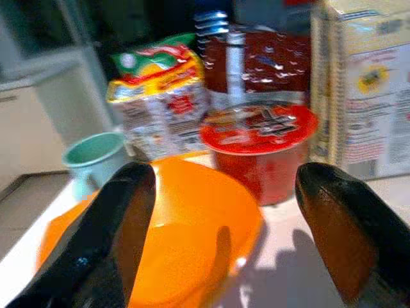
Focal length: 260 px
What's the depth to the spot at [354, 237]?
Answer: Its depth is about 0.07 m.
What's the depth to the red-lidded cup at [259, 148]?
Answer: Its depth is about 0.25 m.
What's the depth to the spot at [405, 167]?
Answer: Its depth is about 0.26 m.
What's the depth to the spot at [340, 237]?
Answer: Its depth is about 0.07 m.
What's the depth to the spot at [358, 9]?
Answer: Its depth is about 0.21 m.
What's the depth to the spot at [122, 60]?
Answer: Its depth is about 0.42 m.
